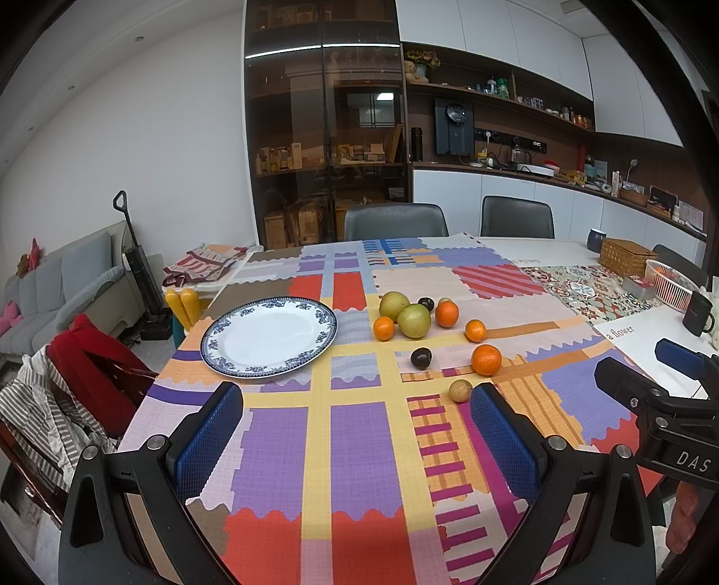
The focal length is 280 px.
Q: Roughly how far is point <223, 309> from point <487, 203> in the actual scene? Measure in cm.
A: 105.7 centimetres
Q: In this picture, how far from the camera is point <430, 263>? Measure in cm.
A: 66.4 centimetres
Q: Distance of point <505, 171> relative to point <318, 324>? Measure in cm.
A: 141.3 centimetres
Q: Where along the depth axis is point <437, 149>, counting from the camera? Measure in cm.
A: 147.3 centimetres
Q: distance camera point <371, 92>
Measure in cm.
A: 120.6 centimetres
